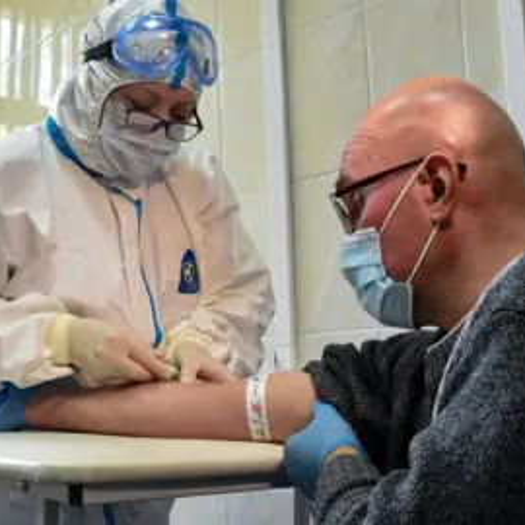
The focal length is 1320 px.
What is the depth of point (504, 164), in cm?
133.6
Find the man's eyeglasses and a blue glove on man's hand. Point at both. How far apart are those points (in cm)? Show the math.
Man's eyeglasses: at (356, 197), depth ≈ 141.2 cm
Blue glove on man's hand: at (315, 446), depth ≈ 129.3 cm
Offset in the image plane ≈ 25.6 cm
Depth offset = 141.2 - 129.3 = 11.9 cm
Total distance = sqrt(offset in the image plane^2 + depth offset^2) = sqrt(25.6^2 + 11.9^2) = 28.2 cm
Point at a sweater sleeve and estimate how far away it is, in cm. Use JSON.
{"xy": [376, 389], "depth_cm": 145.0}
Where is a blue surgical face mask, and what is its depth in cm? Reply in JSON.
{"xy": [376, 275], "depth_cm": 138.7}
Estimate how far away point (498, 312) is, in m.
1.082
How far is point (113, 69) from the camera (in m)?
1.685
